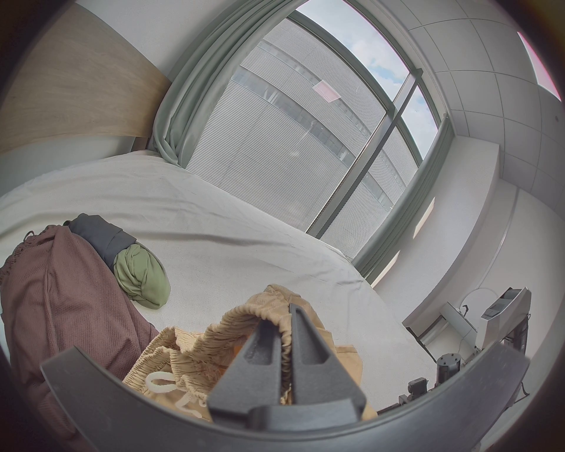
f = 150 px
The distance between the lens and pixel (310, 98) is 1032mm.
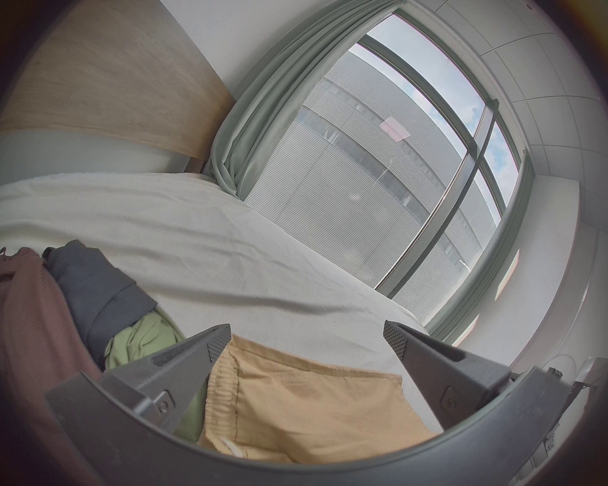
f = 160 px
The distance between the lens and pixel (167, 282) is 207mm.
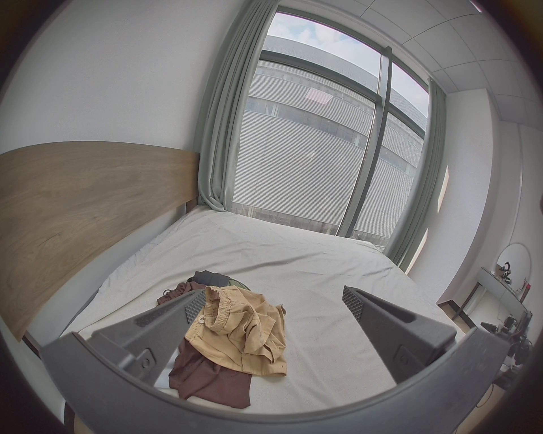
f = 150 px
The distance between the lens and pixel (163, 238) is 706mm.
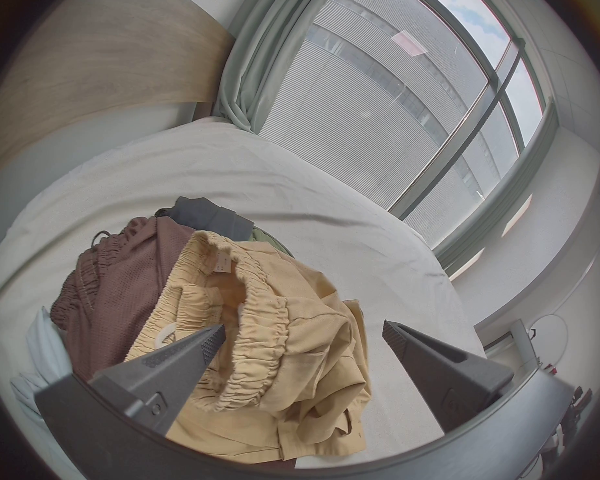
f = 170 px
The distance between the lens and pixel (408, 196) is 1287mm.
